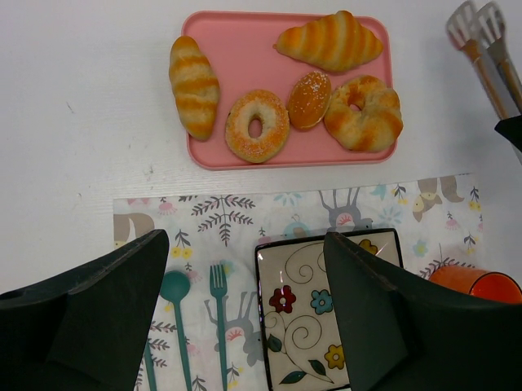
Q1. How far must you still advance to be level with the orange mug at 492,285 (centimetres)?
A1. Still 9.5 cm.

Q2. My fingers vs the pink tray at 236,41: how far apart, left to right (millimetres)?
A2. It comes to 26 mm to the left.

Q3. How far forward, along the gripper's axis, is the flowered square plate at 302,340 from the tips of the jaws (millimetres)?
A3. Around 48 mm to go.

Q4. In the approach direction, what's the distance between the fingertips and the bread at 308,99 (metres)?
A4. 0.286 m from the fingertips.

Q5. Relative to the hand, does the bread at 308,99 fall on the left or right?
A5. My answer: right.

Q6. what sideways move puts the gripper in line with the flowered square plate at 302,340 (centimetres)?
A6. Maybe 6.7 cm to the right.

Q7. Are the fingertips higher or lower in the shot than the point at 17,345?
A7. In the shot, the fingertips appear higher than the point at 17,345.

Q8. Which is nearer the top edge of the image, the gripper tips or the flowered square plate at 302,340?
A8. The gripper tips are closer to the top edge than the flowered square plate at 302,340.

